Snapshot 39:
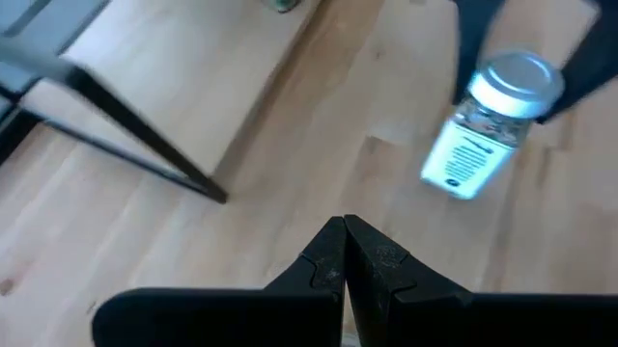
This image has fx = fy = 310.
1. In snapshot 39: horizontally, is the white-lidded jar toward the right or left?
Right
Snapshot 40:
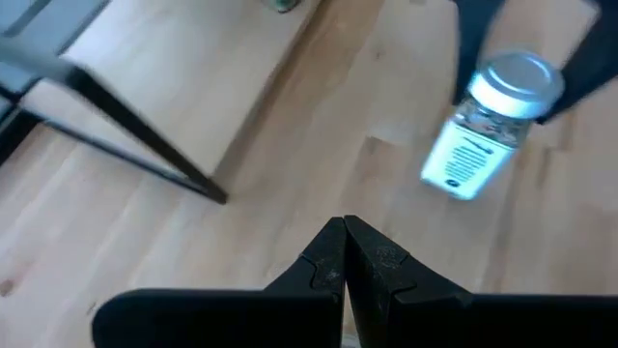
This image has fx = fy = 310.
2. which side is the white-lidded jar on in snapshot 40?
Right
